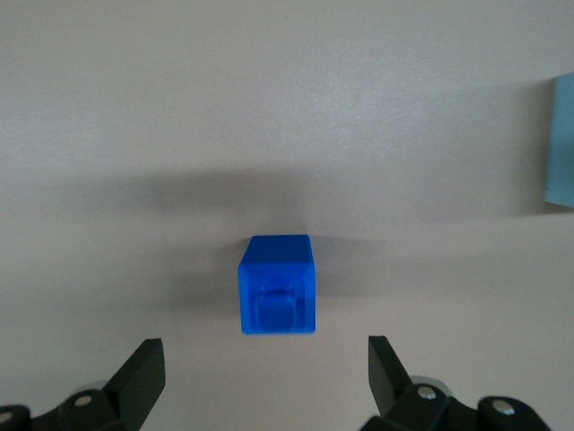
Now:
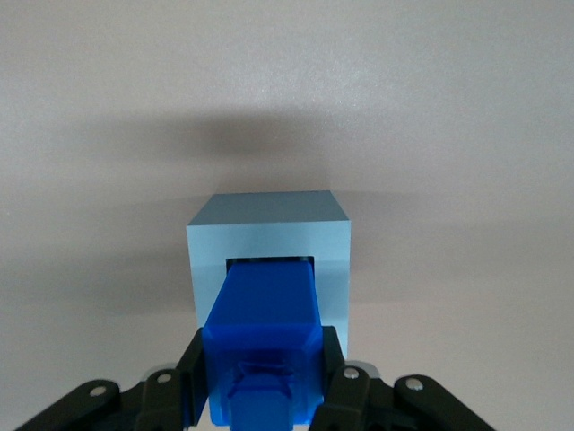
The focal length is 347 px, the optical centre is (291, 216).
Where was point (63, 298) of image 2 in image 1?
[370, 203]
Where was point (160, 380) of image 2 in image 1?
on the gripper
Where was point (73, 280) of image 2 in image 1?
[386, 182]
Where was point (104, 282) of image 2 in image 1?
[418, 184]
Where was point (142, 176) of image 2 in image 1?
[480, 61]
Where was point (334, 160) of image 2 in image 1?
out of view
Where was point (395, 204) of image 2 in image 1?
out of view
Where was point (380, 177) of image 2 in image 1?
out of view
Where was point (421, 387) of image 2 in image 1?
on the gripper
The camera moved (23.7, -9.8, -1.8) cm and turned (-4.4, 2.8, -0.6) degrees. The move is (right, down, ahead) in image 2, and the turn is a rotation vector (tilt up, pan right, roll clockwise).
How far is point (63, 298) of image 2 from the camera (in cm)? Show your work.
In image 1: (370, 203)
Lens distortion: small
Without the rotation = (370, 203) rotated by (4.4, -2.8, 0.6) degrees = (353, 177)
Shift in x = 353 - 63 = 290 px
Pixels from centre = 353 - 291 = 62 px
Depth = (focal length * move right - pixels from centre * move ahead) / shift = (347 * 23.7 - 62 * (-1.8)) / 290 = (8223.9 - (-111.6)) / 290 = 8335.5 / 290 = 28.7 cm
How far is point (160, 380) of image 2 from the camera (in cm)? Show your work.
In image 1: it moves with the camera, so can't triangulate
Depth by eye ≈ 10.6 cm
